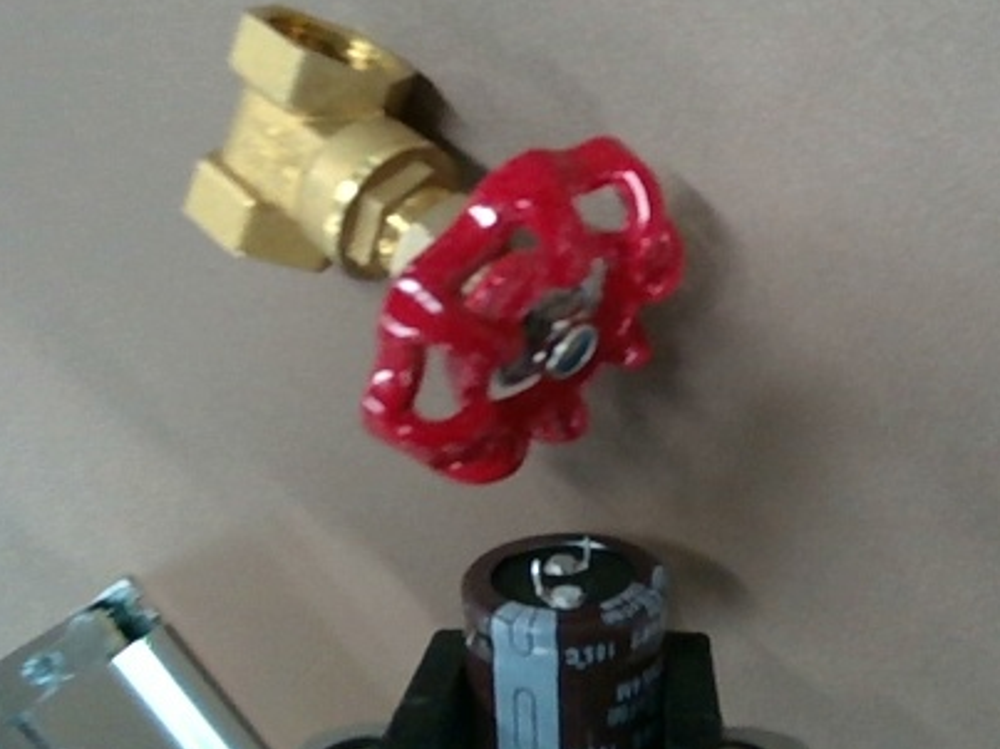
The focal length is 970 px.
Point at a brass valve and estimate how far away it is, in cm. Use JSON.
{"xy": [318, 179], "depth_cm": 13.6}
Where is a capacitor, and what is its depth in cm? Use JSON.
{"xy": [562, 606], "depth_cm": 13.2}
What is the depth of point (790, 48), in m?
0.136
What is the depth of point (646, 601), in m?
0.135
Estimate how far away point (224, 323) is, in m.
0.180
